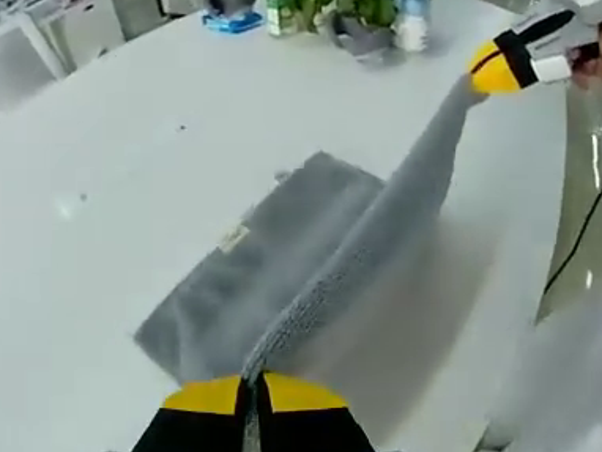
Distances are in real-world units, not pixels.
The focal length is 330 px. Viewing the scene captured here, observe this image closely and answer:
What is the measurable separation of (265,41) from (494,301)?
747 millimetres

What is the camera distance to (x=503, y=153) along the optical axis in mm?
483

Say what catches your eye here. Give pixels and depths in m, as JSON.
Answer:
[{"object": "white oval table", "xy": [74, 235], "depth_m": 0.389}, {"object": "grey terry-cloth towel", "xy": [295, 259], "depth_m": 0.362}]

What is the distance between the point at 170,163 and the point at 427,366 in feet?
1.428

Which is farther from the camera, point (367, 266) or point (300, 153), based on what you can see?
point (300, 153)

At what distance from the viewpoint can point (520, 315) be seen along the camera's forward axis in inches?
12.45

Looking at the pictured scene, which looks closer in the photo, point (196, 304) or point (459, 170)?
point (196, 304)

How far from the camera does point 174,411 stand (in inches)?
3.10

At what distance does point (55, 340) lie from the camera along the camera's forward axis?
0.972ft

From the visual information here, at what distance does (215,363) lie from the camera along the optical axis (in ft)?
0.961

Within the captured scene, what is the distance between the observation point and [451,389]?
27.5 cm

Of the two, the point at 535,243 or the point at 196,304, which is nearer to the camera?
the point at 196,304

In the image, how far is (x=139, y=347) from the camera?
0.302m

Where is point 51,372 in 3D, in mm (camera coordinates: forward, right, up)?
(273, -278, -170)

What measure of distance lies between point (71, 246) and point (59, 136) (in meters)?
0.331

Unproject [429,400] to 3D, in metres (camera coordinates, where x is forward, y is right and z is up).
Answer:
(0.271, 0.126, -0.165)

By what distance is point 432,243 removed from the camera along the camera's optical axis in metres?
0.378

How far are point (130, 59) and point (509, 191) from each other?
0.934 meters
